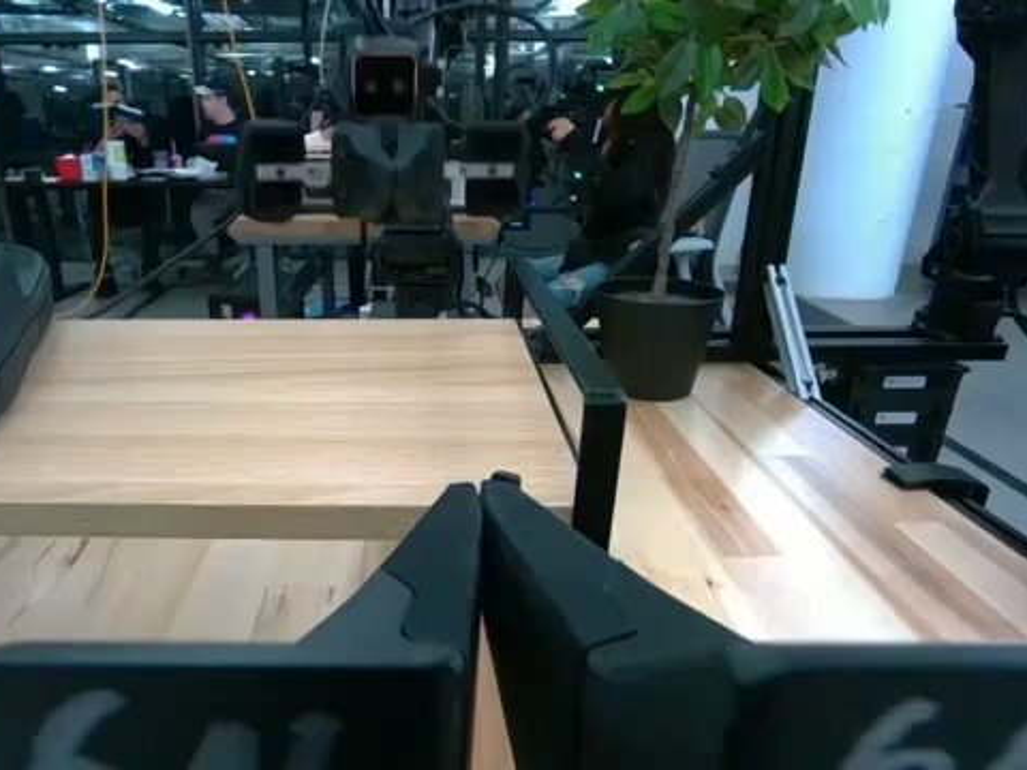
I'm wondering whether the plant pot is less wide than 0.05 m. -> No
